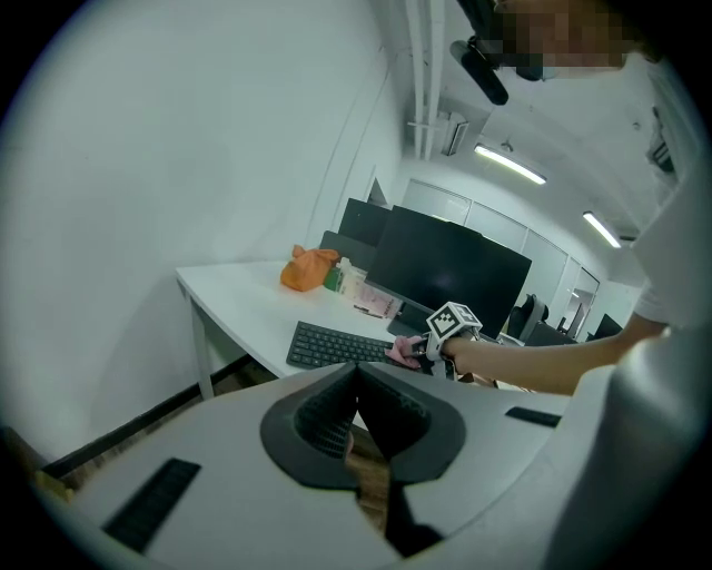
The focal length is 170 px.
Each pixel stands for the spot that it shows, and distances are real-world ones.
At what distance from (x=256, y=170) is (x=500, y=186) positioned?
12.861 ft

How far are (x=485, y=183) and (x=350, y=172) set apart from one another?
2.927 meters

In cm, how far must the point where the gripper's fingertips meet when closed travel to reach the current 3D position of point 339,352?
28.1

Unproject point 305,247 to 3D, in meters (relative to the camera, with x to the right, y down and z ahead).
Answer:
(-0.361, -0.252, 1.156)

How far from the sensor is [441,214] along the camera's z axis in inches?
111.86

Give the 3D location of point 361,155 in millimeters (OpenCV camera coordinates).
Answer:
(47, -1191, 1344)

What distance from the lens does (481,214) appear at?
102.42 inches

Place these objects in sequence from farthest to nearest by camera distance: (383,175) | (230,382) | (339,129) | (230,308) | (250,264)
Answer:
1. (383,175)
2. (339,129)
3. (230,382)
4. (250,264)
5. (230,308)

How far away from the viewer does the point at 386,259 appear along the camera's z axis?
62.4cm

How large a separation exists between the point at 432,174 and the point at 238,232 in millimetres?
3455

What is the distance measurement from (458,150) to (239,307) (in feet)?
13.501

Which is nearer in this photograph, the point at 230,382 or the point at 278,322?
the point at 278,322

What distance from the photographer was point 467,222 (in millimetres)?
2708

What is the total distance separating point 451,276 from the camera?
1.750 ft

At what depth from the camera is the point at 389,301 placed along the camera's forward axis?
0.696 meters

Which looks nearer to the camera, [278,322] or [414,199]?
[278,322]

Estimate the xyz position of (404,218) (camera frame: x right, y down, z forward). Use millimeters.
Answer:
(178, -237, 585)

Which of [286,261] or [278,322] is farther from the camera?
[286,261]

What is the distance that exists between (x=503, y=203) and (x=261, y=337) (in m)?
4.025

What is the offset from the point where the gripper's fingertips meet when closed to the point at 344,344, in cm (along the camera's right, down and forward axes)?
(-3.7, 9.8, 28.7)

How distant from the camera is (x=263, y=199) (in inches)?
26.95

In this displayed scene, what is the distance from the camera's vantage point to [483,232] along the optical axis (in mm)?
2640

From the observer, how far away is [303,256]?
25.79 inches

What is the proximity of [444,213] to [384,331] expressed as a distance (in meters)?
3.111

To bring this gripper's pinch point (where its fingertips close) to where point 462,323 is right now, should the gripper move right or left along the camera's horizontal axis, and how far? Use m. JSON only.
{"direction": "right", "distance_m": 0.193}

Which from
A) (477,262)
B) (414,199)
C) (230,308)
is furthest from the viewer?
(414,199)

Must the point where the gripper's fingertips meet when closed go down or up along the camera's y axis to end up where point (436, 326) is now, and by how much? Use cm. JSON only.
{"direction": "down", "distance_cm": 3.8}
